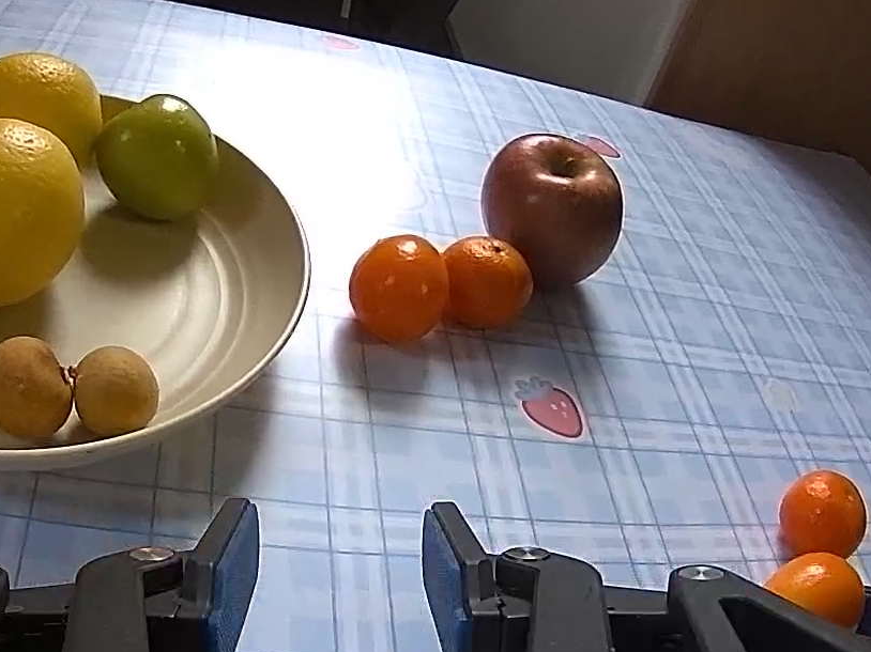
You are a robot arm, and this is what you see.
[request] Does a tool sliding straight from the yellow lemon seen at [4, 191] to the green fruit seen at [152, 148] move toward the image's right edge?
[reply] yes
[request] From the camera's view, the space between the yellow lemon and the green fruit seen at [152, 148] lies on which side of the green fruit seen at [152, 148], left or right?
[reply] left
